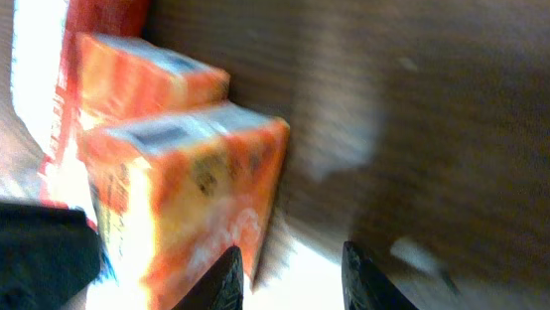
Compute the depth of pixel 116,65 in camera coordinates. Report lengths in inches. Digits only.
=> 4.1
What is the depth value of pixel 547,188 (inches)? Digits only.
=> 2.5
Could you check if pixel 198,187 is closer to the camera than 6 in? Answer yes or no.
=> Yes.
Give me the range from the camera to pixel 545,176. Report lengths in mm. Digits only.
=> 63
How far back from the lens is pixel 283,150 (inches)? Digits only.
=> 4.0
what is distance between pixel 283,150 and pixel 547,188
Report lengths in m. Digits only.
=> 0.065
